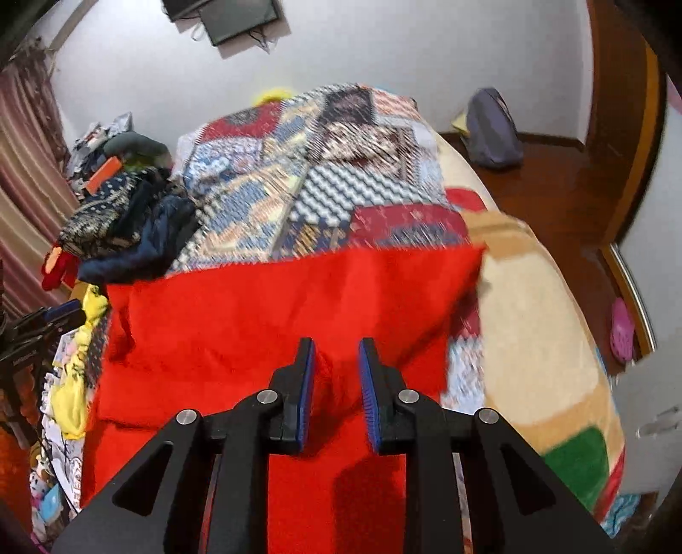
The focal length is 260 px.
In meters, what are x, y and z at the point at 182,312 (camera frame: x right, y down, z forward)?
(-0.181, 0.037, 0.280)

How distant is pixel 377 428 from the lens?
0.220 ft

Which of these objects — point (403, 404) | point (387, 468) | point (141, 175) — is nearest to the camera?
point (403, 404)

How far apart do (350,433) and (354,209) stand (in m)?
0.304

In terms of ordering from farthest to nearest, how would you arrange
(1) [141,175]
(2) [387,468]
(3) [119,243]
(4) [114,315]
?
1. (1) [141,175]
2. (3) [119,243]
3. (4) [114,315]
4. (2) [387,468]

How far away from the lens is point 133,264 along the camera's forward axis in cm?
35.8

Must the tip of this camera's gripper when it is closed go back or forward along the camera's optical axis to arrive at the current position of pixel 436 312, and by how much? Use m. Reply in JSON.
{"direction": "forward", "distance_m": 0.089}

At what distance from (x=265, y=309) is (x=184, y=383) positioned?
0.387 feet

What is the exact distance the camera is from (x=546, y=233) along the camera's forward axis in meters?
0.836

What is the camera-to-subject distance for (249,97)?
4.003 feet

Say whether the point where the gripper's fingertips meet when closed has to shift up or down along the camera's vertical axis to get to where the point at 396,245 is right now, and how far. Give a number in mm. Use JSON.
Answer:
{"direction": "up", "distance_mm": 82}

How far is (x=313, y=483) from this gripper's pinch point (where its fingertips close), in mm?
107

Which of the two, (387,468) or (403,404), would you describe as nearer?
(403,404)

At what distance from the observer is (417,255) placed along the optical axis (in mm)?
256

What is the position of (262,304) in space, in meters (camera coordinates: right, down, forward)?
(-0.071, 0.024, 0.262)

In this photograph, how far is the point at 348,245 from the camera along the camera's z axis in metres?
0.334

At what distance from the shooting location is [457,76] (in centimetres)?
102.5

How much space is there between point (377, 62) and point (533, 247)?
137.5 cm

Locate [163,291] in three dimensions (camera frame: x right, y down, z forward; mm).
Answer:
(-235, 14, 312)

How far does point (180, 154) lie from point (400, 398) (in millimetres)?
857

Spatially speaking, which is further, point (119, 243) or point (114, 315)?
point (119, 243)

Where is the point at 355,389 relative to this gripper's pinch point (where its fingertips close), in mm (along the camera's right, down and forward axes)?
(17, 48, 62)

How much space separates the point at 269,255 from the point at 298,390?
0.272 meters

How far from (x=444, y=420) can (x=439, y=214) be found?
0.323 m

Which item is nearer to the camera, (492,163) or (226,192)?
(226,192)

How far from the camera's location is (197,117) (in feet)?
4.223

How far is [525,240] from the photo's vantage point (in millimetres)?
286
